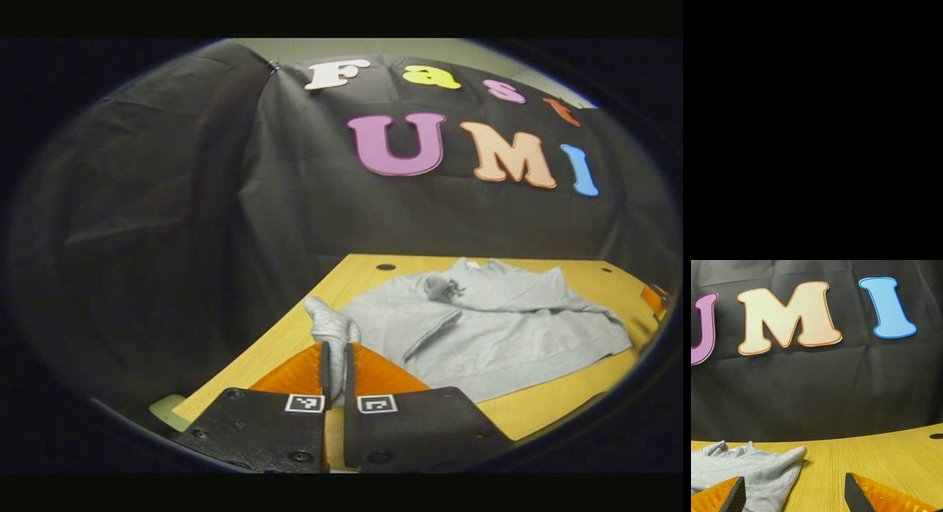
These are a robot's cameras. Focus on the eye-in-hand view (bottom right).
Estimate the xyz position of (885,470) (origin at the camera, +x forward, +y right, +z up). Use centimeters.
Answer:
(35.6, 13.9, -18.5)

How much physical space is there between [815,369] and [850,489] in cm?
57.9

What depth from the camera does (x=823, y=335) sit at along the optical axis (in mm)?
694

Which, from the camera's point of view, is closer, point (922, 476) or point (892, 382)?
point (922, 476)

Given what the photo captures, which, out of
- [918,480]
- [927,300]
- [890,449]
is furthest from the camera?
[927,300]

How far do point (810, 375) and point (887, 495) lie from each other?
0.603 meters

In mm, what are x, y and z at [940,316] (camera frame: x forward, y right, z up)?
(650, 488, 302)

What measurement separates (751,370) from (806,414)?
0.266 meters

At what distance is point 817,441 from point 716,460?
1.107 feet

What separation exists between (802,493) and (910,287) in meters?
0.847

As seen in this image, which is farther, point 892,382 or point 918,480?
point 892,382

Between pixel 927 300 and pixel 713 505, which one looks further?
pixel 927 300

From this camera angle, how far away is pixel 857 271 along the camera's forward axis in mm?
700

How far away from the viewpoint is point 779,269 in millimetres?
734

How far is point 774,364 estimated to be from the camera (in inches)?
27.74

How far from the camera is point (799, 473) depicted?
39.2 cm

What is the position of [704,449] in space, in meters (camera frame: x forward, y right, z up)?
(0.509, -0.324, -0.214)

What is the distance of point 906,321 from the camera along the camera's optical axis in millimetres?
666

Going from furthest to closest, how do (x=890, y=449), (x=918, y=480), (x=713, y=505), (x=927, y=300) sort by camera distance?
(x=927, y=300)
(x=890, y=449)
(x=918, y=480)
(x=713, y=505)

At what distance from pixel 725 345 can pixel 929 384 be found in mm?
775

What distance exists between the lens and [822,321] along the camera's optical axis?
696 millimetres

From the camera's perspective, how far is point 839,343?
27.13 inches

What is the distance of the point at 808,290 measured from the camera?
2.330 ft
